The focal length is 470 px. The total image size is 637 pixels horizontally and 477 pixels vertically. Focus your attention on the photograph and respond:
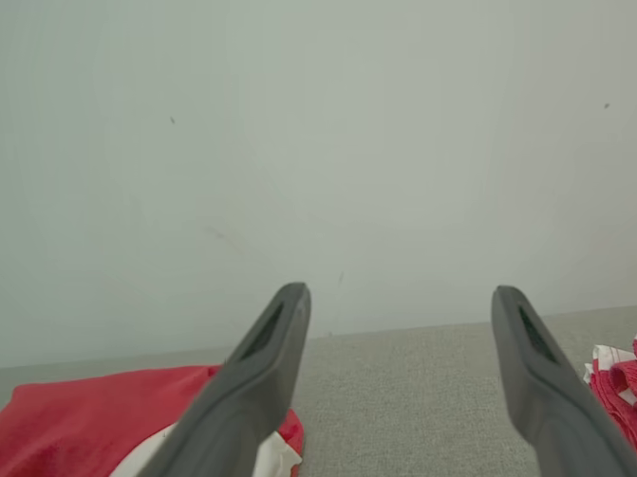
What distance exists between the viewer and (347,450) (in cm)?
30.2

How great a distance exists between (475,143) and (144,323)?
542mm

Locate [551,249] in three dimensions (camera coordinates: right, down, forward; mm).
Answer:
(317, 17, 595)

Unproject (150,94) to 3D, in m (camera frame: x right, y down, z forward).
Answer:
(-0.211, -0.185, 0.641)

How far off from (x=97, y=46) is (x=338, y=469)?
0.59 meters

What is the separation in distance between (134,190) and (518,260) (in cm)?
53.4

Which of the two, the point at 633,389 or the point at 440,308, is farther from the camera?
the point at 440,308

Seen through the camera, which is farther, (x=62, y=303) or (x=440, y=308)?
(x=62, y=303)

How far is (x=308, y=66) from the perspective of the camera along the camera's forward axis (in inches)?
23.31

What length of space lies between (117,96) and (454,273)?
502 mm

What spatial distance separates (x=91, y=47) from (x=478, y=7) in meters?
0.49

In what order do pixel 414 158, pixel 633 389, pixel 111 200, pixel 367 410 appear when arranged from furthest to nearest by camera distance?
pixel 111 200 > pixel 414 158 > pixel 367 410 > pixel 633 389

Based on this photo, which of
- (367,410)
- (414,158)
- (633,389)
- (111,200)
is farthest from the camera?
(111,200)

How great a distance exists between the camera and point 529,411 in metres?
0.08

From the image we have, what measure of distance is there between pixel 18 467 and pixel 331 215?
1.487 feet

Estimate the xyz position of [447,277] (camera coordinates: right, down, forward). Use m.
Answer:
(0.180, 0.056, 0.636)

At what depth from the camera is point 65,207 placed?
0.71 m

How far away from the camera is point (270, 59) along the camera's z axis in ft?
1.97

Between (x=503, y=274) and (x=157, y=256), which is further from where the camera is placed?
(x=157, y=256)

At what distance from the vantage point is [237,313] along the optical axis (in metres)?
0.71

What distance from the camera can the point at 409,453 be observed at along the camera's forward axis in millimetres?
289

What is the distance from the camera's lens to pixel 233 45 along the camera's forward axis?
603 mm

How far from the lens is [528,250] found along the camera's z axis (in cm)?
60.2
